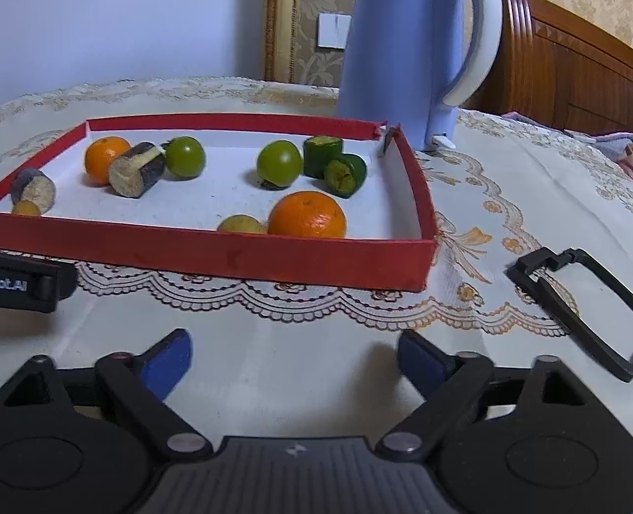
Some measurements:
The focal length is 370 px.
Which object has the greater depth, pixel (540, 264) or pixel (92, 105)?
[A] pixel (92, 105)
[B] pixel (540, 264)
[A]
From where the camera sits, does pixel (81, 291) lie nearer than pixel (545, 60)?
[A] Yes
[B] No
[A]
Distance of pixel (540, 256) from the lens?
[A] 13.9 centimeters
[B] 22.9 centimeters
[B]
Which is closest to the camera between pixel (2, 421) and pixel (381, 69)?
[A] pixel (381, 69)
[B] pixel (2, 421)
[B]
what's the real distance pixel (540, 264) to pixel (2, 421)
[A] 43.9 centimeters
[B] 18.3 centimeters
[C] 28.3 centimeters
[C]
What is the distance between pixel (381, 69) and pixel (545, 60), measured point to point?
[A] 40.8 centimeters
[B] 84.7 centimeters
[C] 19.7 centimeters
[B]
